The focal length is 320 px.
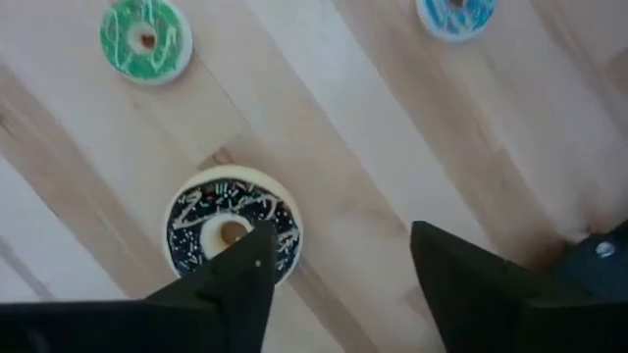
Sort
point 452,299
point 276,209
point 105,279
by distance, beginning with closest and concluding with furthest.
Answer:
point 452,299 → point 276,209 → point 105,279

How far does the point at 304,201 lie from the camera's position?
21.0 centimetres

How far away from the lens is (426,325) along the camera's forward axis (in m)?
0.225

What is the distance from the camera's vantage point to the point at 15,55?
0.616 ft

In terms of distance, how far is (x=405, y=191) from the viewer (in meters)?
0.214

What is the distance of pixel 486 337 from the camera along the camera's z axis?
2.67 inches

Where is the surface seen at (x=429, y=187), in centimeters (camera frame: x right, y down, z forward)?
(7.7, 0.6, 21.5)

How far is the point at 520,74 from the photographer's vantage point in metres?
0.212

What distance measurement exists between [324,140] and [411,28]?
0.298 ft

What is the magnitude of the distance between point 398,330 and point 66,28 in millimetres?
288

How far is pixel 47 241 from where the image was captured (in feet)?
0.657

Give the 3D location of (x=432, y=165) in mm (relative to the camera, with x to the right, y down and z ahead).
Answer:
(79, -9, 213)

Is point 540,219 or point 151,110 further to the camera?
point 540,219

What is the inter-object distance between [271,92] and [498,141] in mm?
156

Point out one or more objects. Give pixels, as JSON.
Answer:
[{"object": "dark-iced donut", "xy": [234, 233]}]

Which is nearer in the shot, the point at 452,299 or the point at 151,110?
the point at 452,299

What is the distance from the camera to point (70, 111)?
19.3cm

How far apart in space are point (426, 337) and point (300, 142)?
0.538 ft
